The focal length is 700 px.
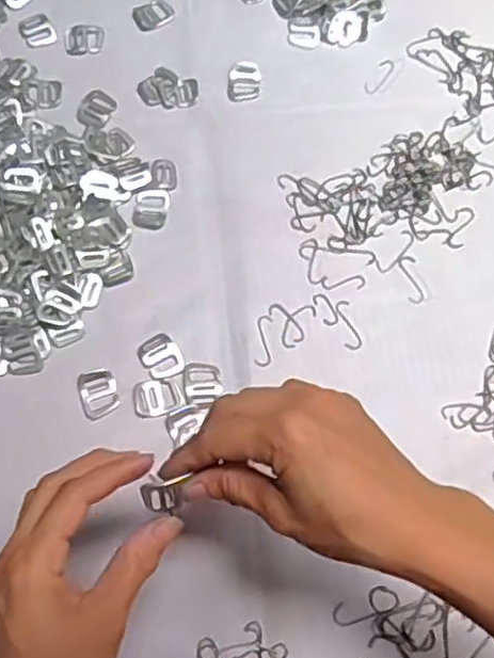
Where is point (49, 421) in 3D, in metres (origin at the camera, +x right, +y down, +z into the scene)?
(-0.139, 0.065, 0.489)

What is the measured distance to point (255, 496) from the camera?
12.51 inches

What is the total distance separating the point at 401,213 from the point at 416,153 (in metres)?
0.058

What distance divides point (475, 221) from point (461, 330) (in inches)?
3.63

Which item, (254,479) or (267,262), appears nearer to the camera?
(254,479)

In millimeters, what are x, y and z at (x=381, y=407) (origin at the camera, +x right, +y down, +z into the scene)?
(96, 56, 506)

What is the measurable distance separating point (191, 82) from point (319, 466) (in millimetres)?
409

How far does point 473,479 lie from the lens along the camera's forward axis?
49.0 centimetres

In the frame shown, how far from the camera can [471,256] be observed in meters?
0.549

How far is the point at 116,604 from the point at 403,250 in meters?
0.350

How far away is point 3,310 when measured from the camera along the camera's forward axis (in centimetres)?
51.1

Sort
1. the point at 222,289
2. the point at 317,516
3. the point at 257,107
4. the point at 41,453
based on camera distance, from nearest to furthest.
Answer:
the point at 317,516 < the point at 41,453 < the point at 222,289 < the point at 257,107

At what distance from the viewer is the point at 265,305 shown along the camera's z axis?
0.526 meters

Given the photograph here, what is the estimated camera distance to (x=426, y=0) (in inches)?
24.84

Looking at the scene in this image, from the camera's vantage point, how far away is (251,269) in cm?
53.7

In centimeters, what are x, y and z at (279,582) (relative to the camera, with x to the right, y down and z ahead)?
(2.1, 16.7, 46.2)

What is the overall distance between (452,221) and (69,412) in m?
0.327

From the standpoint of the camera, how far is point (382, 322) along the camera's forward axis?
0.527m

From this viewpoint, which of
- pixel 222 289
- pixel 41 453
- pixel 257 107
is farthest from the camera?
pixel 257 107

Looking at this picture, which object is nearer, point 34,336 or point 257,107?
point 34,336

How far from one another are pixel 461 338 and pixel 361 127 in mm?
196

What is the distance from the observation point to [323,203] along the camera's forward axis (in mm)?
560

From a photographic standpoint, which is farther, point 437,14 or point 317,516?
point 437,14
